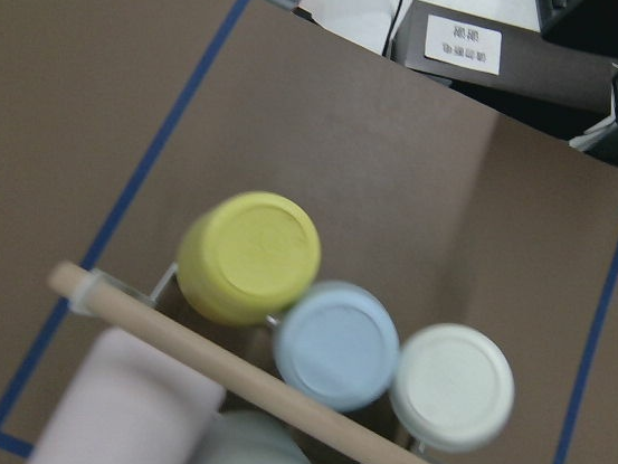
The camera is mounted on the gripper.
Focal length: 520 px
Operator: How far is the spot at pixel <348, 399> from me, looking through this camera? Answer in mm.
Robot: It's 239 mm away.
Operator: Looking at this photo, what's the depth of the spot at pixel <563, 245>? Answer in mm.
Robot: It's about 447 mm away.
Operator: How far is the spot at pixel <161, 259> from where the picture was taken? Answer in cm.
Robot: Roughly 39.7 cm from the viewpoint.
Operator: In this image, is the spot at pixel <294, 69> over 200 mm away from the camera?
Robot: yes
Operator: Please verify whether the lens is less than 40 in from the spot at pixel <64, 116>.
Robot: yes
